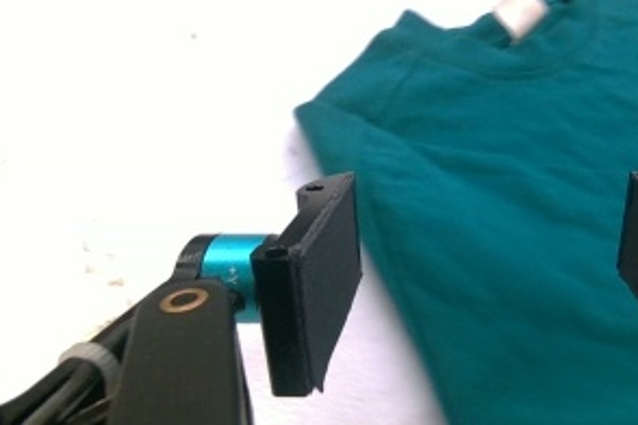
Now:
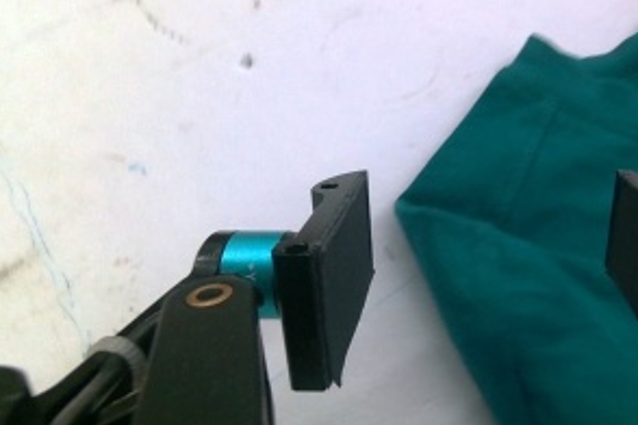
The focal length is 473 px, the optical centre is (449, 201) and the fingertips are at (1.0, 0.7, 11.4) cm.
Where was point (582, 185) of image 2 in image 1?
[437, 102]
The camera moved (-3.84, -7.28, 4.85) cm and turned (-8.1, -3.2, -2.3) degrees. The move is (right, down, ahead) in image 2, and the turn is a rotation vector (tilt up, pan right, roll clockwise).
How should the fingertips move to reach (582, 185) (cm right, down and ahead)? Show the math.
In image 1: (437, 102)
Lens distortion: small
With the camera's turn undone = (437, 102) rotated by (8.1, 3.2, 2.3) degrees = (469, 30)
Disparity in y = 30 - 185 = -155 px
Pixels from centre = 30 - 201 = -171 px
Depth = (focal length * move down - pixels from centre * move ahead) / disparity = (473 * (-7.28) - (-171) * 4.85) / (-155) = (-3443.44 - (-829.35)) / (-155) = -2614.09 / (-155) = 16.9 cm
Right of the camera = (x - centre x) * depth / focal length = (582 - 449) * 16.9 / 473 = 4.8 cm
Down from the camera = (y - centre y) * depth / focal length = (185 - 201) * 16.9 / 473 = -0.6 cm
Offset = (right, down, depth) - fingertips = (4.8, -0.6, 16.9) - (1.0, 0.7, 11.4) = (3.8, -1.3, 5.5) cm
Would closing now pinch that exact spot? no
